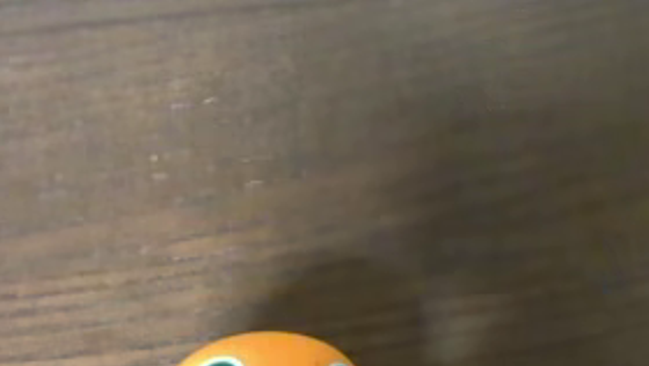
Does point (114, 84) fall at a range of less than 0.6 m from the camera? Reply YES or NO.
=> YES
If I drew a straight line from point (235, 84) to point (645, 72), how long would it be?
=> approx 0.132 m
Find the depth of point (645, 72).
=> Depth: 0.233 m.
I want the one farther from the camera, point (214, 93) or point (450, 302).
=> Point (214, 93).
